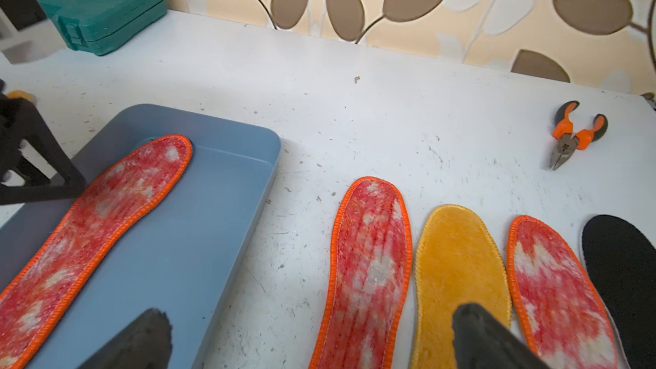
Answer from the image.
> Measured only along the gripper's pointing direction, how far away from the fingertips is the yellow insole at pixel <459, 273> (cm)? Round it. Just the number.
13
> In the tool frame, what's the up-or-down component of the offset to the hidden red insole at pixel <6, 335> from the tool axis (cm)? Round it.
12 down
> Which way to the yellow insole at pixel <459, 273> from the tool tip, left or right?
right
> Does the TCP fall short of the hidden red insole at pixel <6, 335> after 15 cm along its heading? True or false?
False.
> Where does the hidden red insole at pixel <6, 335> sit laterally compared with the fingertips (cm)? Round it.
22 left
